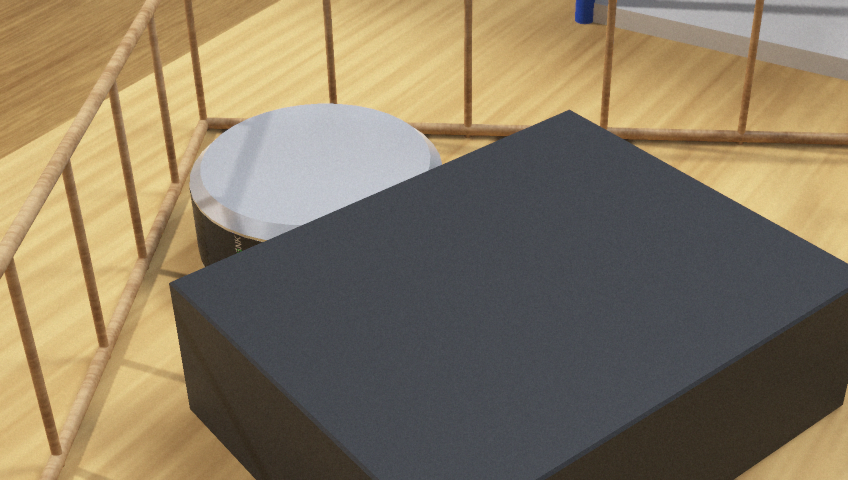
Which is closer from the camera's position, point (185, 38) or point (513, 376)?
point (513, 376)

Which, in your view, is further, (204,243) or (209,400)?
(204,243)

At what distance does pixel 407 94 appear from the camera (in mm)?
539

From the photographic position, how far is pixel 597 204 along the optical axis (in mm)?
382

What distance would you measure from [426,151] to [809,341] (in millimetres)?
147

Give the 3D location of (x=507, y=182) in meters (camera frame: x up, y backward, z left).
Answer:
(0.018, -0.393, -0.025)

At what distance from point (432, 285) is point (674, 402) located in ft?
0.245

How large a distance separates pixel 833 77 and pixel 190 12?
0.880 ft

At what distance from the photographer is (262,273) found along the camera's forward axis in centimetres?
35.7

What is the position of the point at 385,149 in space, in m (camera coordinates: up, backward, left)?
(0.031, -0.436, 0.013)

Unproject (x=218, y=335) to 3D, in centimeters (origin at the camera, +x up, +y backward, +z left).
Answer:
(-2.5, -33.9, 5.4)

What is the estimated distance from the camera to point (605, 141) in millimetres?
411

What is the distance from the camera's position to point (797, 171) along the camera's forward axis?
19.08 inches

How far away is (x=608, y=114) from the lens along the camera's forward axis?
1.639 feet

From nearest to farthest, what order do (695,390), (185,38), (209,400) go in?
(695,390), (209,400), (185,38)

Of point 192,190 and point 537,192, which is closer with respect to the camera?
point 537,192

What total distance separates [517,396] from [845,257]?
178mm

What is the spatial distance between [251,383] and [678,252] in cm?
12.4

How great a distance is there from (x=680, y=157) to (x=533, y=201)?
0.427 ft

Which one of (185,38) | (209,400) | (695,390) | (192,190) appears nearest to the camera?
(695,390)

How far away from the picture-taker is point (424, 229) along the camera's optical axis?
373 millimetres

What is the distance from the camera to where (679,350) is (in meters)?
0.327

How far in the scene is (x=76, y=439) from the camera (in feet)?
1.227
